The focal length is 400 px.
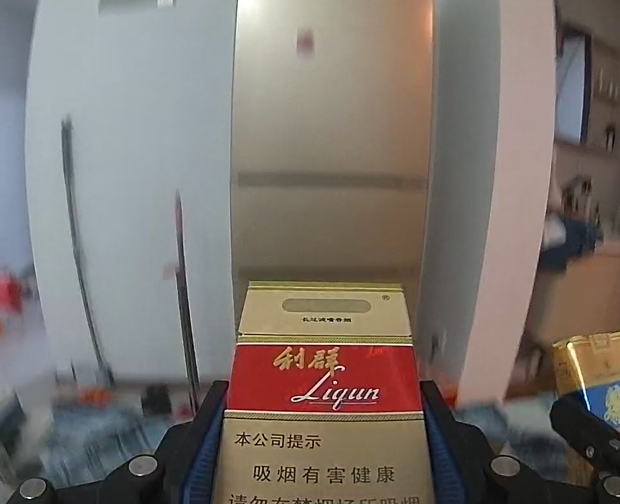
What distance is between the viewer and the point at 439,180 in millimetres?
1495

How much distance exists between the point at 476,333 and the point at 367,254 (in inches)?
21.30

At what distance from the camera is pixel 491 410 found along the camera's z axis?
445 millimetres

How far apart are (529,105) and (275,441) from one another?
1.32 meters

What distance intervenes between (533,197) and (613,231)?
0.89 meters

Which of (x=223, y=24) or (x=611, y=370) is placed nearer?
(x=611, y=370)

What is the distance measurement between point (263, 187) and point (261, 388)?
35.40 inches

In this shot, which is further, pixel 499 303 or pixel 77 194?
pixel 77 194

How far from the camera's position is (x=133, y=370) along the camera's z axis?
1594mm

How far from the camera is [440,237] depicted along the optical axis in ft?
4.90

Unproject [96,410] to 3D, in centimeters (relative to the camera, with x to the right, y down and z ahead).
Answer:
(-22.8, 16.2, 35.1)

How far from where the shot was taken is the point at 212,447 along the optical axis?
87 mm

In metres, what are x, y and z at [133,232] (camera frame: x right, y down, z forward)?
(-0.693, -0.084, 1.448)

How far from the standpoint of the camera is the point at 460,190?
1.33m

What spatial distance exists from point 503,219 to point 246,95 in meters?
0.85

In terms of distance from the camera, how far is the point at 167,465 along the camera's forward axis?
74mm

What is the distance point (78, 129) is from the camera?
4.311 ft

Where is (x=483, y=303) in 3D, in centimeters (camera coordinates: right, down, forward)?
(57.7, 16.4, 122.7)

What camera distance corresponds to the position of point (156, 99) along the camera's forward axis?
1336 millimetres

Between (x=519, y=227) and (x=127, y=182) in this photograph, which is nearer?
(x=519, y=227)

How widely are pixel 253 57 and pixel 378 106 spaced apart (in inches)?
13.25

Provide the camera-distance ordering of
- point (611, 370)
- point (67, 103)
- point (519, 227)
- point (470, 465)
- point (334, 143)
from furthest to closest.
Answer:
point (67, 103)
point (519, 227)
point (334, 143)
point (611, 370)
point (470, 465)

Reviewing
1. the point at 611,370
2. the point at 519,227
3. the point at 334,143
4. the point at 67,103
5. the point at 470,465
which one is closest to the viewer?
the point at 470,465
